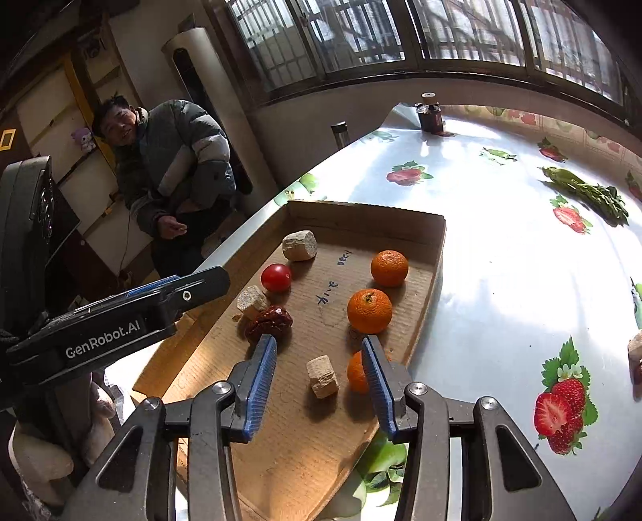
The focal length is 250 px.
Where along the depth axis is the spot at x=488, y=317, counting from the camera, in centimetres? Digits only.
16.5
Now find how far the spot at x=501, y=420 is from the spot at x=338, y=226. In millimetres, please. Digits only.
260
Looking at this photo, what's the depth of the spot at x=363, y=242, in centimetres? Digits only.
26.3
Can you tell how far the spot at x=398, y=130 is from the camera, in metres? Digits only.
0.488
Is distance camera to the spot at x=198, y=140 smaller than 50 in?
yes
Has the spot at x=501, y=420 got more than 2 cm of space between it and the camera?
yes
